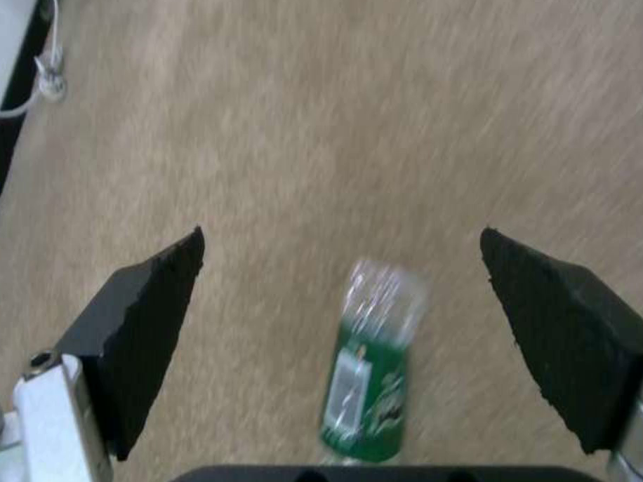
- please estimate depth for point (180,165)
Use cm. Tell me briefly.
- It's about 46.8 cm away.
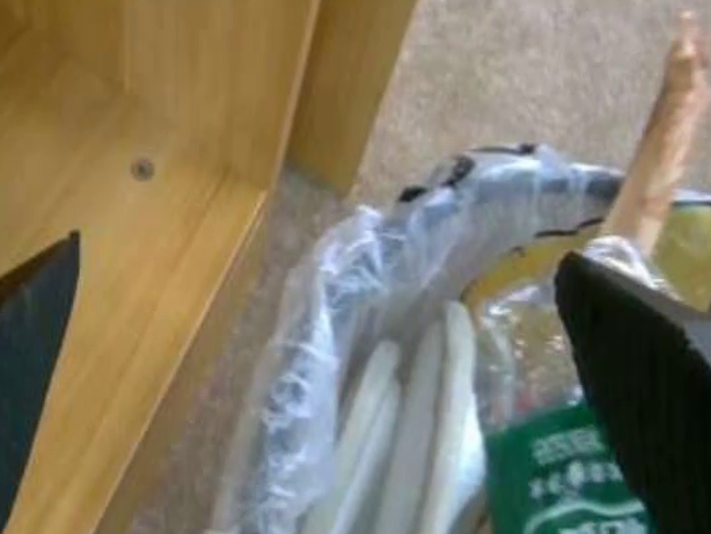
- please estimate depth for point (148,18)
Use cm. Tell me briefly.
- It's about 37.0 cm away.
